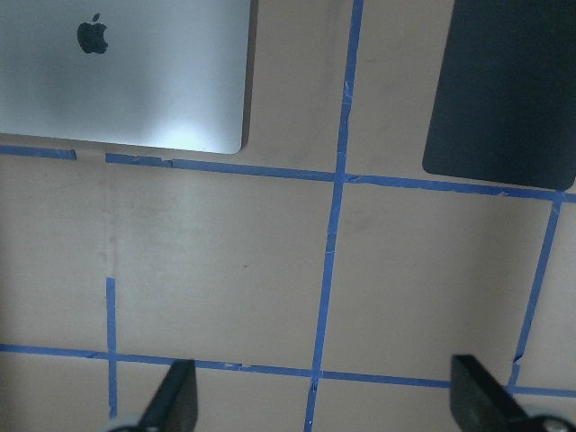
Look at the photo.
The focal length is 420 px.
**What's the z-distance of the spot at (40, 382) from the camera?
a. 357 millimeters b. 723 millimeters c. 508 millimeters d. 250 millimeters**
c

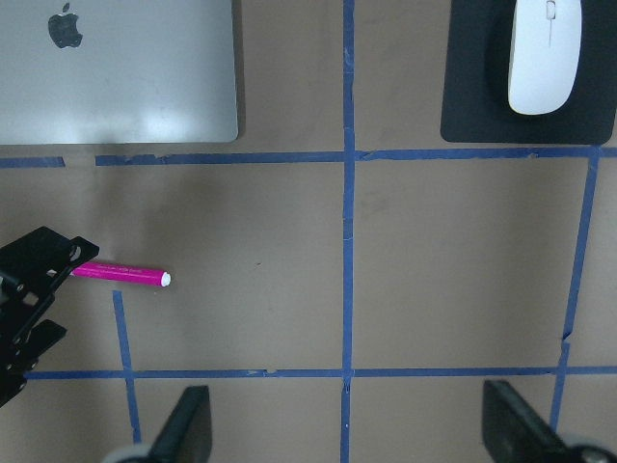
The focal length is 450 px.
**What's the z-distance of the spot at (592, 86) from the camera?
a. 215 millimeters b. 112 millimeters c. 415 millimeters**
c

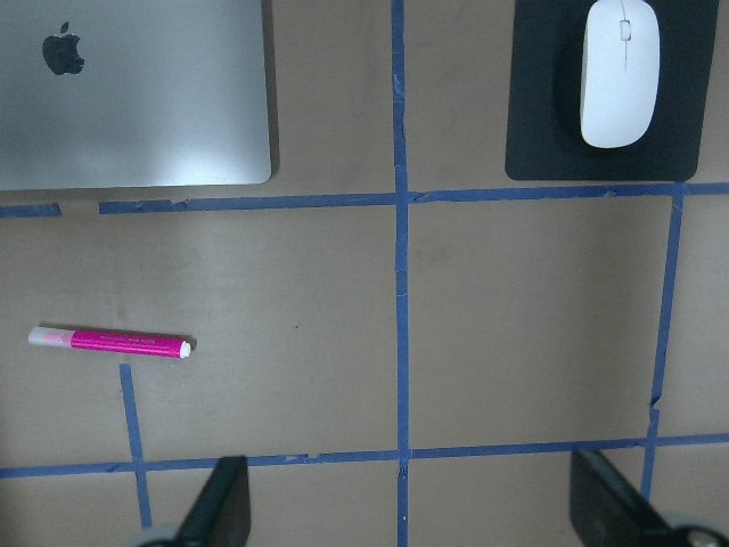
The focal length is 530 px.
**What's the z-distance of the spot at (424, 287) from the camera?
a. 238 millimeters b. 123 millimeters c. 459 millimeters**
c

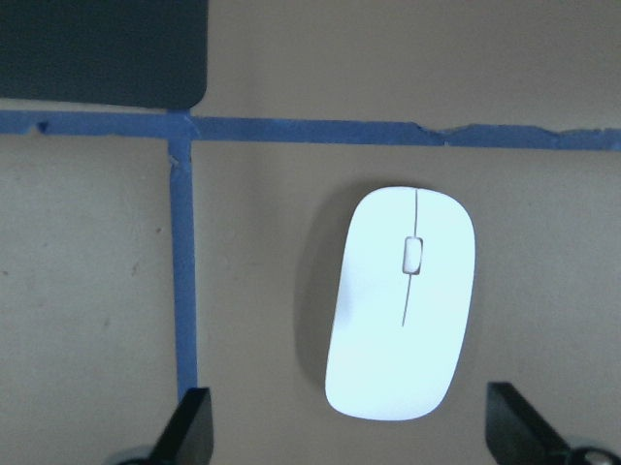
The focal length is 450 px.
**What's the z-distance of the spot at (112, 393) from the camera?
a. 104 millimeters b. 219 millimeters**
b

